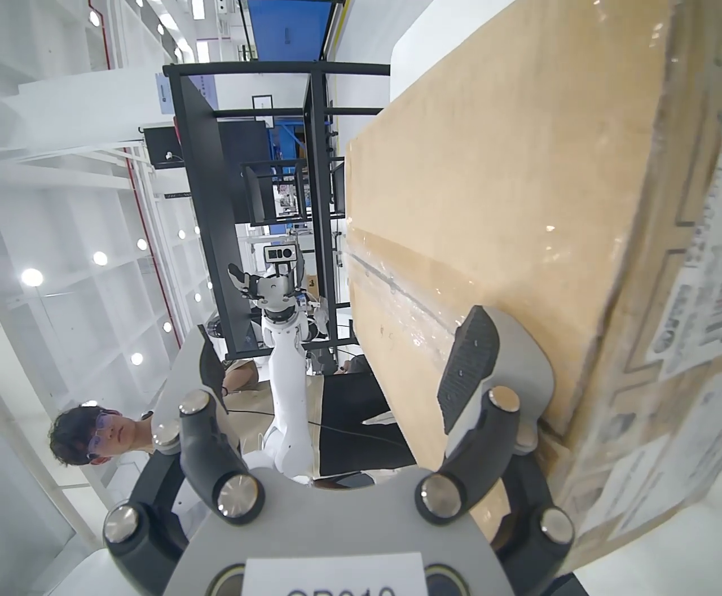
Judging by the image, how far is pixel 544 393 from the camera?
74 millimetres

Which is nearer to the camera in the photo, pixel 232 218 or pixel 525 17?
pixel 525 17

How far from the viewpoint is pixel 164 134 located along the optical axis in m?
2.59

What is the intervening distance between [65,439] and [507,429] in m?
1.20

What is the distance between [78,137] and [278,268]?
3.49 metres

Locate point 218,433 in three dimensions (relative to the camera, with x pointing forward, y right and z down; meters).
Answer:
(0.068, -0.034, 0.035)

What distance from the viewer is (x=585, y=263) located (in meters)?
0.07

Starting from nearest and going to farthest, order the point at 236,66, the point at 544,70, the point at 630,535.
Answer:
the point at 544,70
the point at 630,535
the point at 236,66

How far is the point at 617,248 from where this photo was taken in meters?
0.06

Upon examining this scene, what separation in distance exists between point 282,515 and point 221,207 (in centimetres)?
88.7

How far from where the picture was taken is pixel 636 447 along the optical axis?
0.09m

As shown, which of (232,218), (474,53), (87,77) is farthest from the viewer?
(87,77)

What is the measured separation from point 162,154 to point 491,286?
3.78 m

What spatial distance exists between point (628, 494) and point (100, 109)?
3.83 meters

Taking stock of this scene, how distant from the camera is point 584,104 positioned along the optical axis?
0.204ft

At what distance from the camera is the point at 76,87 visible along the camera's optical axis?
89.05 inches

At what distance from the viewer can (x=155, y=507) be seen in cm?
6.2

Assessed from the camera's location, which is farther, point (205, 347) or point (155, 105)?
point (155, 105)

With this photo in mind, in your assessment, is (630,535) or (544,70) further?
(630,535)

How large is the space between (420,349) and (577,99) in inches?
5.29

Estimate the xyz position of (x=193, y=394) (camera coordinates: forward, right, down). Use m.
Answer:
(0.075, -0.044, 0.028)

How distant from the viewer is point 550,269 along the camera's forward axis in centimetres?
7.5

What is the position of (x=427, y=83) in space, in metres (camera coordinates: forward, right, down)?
(0.125, 0.036, -0.100)
